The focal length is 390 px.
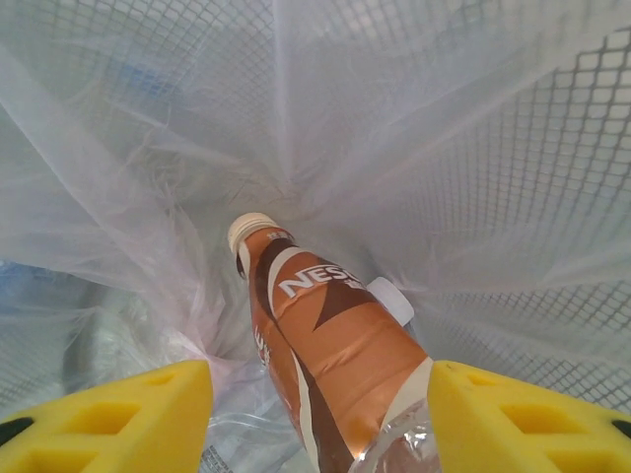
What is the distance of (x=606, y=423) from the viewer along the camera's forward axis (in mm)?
62

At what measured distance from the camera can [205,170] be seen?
0.858ft

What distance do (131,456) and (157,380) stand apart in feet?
0.07

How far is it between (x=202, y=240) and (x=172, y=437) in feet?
0.64

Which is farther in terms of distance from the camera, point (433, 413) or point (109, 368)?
point (109, 368)

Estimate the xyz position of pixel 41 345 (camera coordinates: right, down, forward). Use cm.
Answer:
(-17.6, 7.1, 24.2)

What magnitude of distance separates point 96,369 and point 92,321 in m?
0.03

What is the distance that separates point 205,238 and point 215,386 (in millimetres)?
95

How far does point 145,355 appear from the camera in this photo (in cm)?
23.6

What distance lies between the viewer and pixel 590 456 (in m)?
0.06

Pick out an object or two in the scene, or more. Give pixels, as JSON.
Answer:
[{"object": "white bag liner", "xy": [444, 148]}]

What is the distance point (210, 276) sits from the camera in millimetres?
251

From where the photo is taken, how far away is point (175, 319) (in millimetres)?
239

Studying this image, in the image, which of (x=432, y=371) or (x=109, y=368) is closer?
(x=432, y=371)

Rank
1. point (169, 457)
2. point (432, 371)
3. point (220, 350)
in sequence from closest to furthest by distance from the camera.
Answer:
point (169, 457), point (432, 371), point (220, 350)

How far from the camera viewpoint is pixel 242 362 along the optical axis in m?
0.23

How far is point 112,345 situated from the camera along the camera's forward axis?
24.2 centimetres

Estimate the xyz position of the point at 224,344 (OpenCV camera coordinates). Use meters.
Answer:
(-0.059, 0.069, 0.240)
